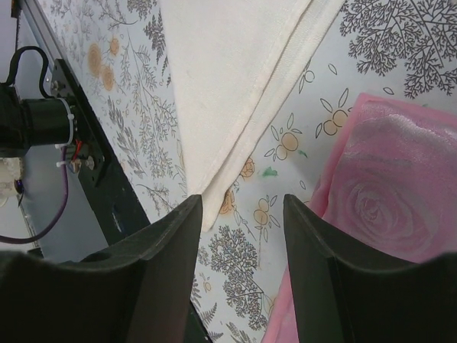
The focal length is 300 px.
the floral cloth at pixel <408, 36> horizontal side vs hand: Right.
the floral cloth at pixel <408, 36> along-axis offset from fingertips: 0.05 metres.
